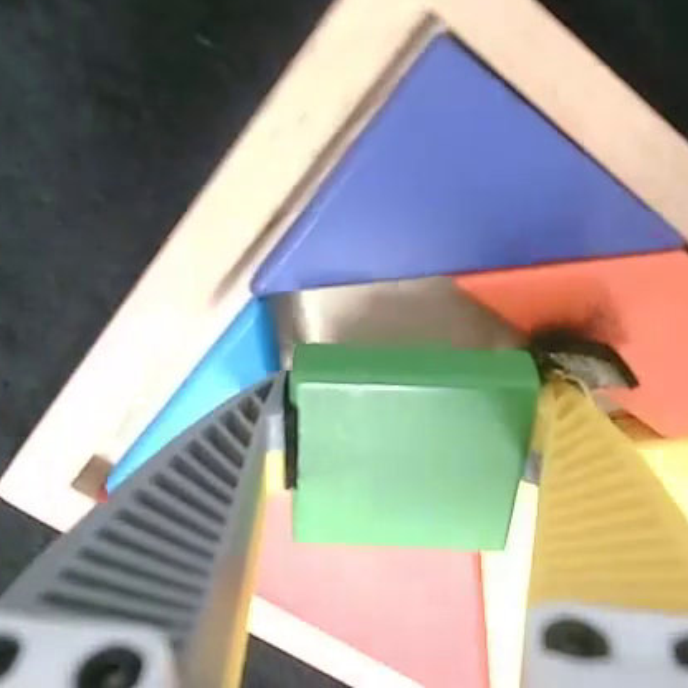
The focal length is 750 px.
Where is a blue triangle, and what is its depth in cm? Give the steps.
Location: (458, 182)
Endpoints: (441, 36), (467, 270)
Size in the image = √((467 - 441)² + (270 - 36)²) = 235 px
True size ≈ 3.4 cm
Distance from the camera = focal length × true size / size in the image = 750 × 3.4 / 235 = 10.9 cm
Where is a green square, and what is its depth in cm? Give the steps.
Location: (414, 435)
Endpoints: (297, 442), (527, 451)
Size in the image = √((527 - 297)² + (451 - 442)²) = 230 px
True size ≈ 3.4 cm
Distance from the camera = focal length × true size / size in the image = 750 × 3.4 / 230 = 11.1 cm
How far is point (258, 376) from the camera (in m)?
0.12
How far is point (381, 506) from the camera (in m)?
0.12
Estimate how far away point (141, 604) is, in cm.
7.9
